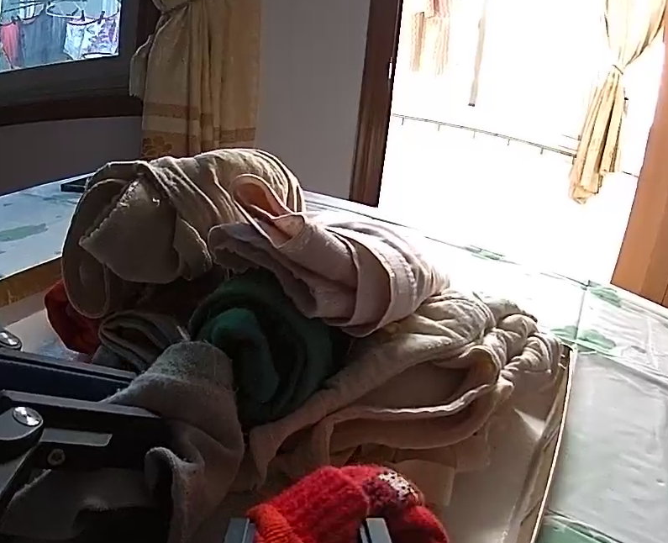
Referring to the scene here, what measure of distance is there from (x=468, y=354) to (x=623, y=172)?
2.895m

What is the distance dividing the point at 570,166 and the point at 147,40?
2283mm

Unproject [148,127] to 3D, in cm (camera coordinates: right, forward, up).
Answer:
(-39.9, 107.1, 33.9)

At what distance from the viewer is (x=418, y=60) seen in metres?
1.780

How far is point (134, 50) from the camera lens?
1.130 meters

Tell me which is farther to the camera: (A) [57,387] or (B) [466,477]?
(B) [466,477]

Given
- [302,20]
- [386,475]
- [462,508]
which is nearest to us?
[386,475]

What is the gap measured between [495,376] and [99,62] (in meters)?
1.321

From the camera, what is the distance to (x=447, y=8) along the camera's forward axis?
1.690 metres

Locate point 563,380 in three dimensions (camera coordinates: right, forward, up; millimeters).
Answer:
(115, 235, -49)

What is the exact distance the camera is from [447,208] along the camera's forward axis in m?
2.718

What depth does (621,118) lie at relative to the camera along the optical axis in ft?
7.912

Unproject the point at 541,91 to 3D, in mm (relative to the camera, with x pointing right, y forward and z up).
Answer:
(1094, 2502, 1020)

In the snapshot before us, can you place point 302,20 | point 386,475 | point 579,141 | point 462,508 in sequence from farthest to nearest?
1. point 579,141
2. point 302,20
3. point 462,508
4. point 386,475

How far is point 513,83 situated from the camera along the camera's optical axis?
8.236ft

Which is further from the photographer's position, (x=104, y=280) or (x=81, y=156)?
(x=81, y=156)

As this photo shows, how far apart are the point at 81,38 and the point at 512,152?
6.984 ft

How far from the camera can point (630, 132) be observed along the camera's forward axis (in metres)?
2.464

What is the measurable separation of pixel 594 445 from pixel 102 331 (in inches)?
9.42

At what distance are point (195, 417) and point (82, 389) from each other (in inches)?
1.35

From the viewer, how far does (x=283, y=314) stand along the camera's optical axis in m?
0.162

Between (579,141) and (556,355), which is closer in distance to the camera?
(556,355)

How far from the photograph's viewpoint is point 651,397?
28.1cm
